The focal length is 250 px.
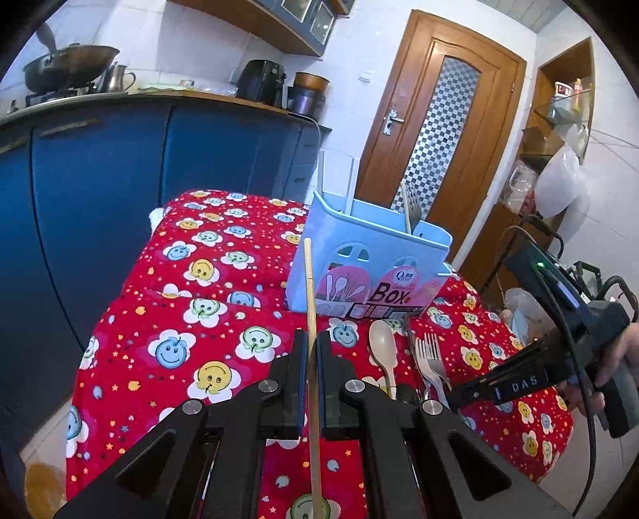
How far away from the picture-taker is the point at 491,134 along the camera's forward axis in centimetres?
107.7

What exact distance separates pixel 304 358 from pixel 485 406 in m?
0.24

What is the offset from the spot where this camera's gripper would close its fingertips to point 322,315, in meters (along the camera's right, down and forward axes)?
(0.009, 0.008, 0.121)

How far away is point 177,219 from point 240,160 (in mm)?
655

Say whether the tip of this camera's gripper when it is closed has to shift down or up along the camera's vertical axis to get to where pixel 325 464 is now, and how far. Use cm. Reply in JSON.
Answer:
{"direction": "down", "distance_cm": 9.2}

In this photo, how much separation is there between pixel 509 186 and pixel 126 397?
1.66 m

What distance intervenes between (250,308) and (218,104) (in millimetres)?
697

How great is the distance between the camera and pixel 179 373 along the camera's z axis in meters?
0.15

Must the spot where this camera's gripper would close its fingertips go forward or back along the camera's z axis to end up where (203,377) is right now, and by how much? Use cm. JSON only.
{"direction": "forward", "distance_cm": 2.5}

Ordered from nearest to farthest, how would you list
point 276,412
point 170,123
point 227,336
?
point 276,412 → point 227,336 → point 170,123

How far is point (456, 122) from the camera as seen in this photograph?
3.760ft

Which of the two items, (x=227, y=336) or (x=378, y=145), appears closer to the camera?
(x=227, y=336)

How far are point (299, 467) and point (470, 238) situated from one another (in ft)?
5.51

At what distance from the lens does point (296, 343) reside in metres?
0.11

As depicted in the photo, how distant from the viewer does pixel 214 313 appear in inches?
8.21

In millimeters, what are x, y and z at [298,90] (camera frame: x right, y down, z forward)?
(-95, -1102, 1186)

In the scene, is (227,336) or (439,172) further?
(439,172)

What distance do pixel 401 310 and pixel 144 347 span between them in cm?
27.0

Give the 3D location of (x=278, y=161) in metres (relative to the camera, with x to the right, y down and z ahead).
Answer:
(-0.178, -0.562, 1.132)

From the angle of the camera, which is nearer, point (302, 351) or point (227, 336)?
point (302, 351)

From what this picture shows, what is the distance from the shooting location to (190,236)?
28.7 cm

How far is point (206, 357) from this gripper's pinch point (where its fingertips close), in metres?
0.10

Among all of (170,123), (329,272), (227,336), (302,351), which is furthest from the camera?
(170,123)

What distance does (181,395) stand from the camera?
0.14 m

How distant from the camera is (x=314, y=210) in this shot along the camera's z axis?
22.6cm

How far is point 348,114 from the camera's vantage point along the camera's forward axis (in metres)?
1.37

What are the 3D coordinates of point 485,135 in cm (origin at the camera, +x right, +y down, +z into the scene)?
(109.1, -88.0, 110.0)
